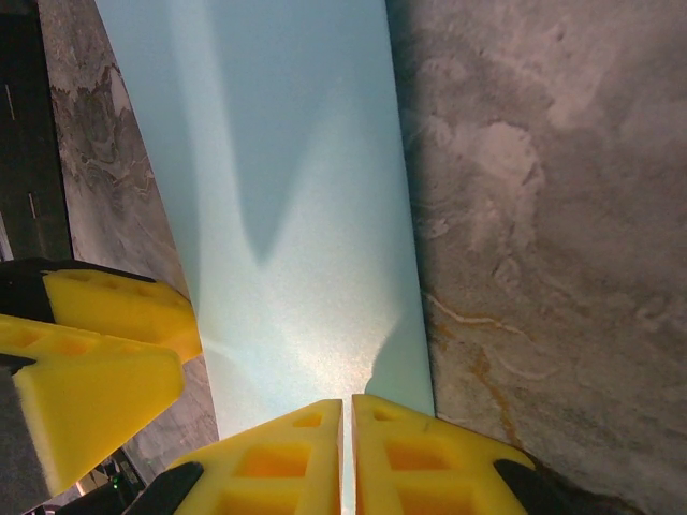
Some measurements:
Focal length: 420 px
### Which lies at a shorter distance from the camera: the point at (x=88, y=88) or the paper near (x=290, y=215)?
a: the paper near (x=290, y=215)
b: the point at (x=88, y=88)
a

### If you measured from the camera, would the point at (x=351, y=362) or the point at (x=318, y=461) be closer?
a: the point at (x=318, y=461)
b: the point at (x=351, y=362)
a

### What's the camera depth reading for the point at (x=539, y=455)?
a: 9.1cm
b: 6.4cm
b

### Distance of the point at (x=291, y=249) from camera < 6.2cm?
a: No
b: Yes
a

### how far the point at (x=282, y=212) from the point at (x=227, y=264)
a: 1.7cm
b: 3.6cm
b

